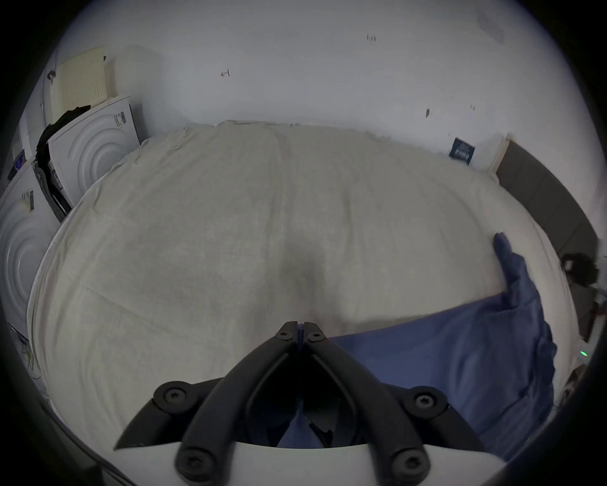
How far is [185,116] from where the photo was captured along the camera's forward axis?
0.688m

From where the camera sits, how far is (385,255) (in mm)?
216

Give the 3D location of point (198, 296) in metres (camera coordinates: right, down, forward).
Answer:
(-0.113, 0.057, 0.167)

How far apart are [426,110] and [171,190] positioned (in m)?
1.055

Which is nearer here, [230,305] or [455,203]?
[230,305]

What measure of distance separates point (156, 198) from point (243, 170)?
0.187 metres

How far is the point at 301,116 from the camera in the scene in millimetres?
711

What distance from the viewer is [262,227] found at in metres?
0.231

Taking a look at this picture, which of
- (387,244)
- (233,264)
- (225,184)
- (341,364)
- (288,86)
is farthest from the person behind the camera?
(288,86)

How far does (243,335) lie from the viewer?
149mm

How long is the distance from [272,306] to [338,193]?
210mm

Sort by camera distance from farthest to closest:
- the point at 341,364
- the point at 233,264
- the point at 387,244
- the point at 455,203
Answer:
the point at 455,203 > the point at 387,244 > the point at 233,264 > the point at 341,364

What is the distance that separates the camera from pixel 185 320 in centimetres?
14.9

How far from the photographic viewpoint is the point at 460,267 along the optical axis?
21.3 cm

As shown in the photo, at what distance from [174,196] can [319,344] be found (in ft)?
1.127

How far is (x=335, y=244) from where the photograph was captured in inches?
8.69

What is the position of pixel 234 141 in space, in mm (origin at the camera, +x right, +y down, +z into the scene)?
(-207, -306, 458)

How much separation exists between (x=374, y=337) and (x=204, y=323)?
0.170m

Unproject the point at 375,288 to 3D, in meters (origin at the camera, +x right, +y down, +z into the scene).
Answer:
(0.080, 0.050, 0.187)

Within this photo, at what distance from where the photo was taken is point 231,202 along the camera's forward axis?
262mm

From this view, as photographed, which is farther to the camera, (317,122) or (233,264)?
(317,122)

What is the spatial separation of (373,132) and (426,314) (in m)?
0.854

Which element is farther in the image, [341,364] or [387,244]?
[387,244]
